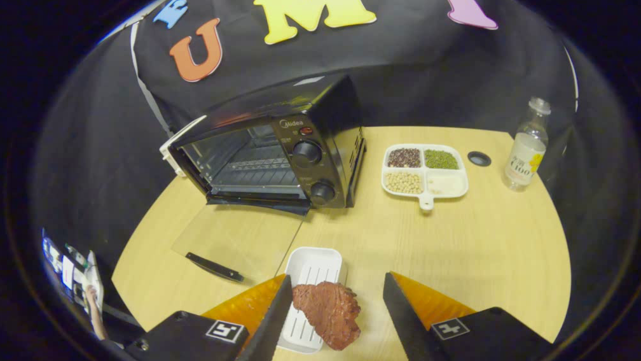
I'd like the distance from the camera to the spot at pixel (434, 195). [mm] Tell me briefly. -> Roughly 298 millimetres.
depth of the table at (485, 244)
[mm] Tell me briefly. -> About 210 millimetres.
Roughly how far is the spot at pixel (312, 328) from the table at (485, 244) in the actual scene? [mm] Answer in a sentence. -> They're about 273 millimetres apart.
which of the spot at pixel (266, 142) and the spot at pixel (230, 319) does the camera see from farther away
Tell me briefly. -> The spot at pixel (266, 142), I'd say.
